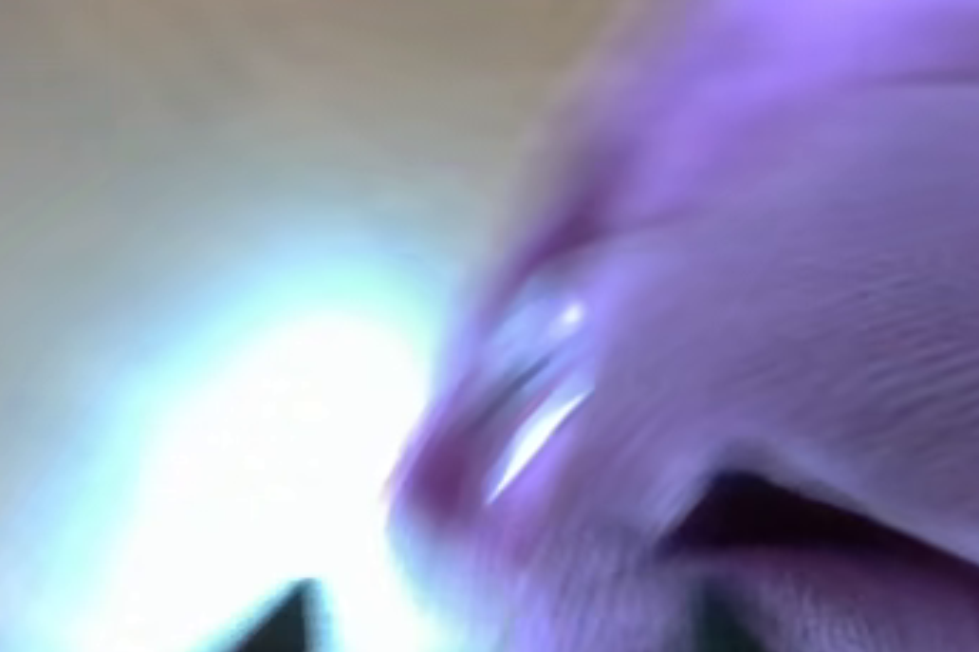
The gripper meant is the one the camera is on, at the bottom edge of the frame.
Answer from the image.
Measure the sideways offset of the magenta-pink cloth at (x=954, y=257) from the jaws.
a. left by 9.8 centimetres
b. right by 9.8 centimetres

b.

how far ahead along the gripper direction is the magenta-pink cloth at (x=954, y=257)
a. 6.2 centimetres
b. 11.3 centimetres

b.

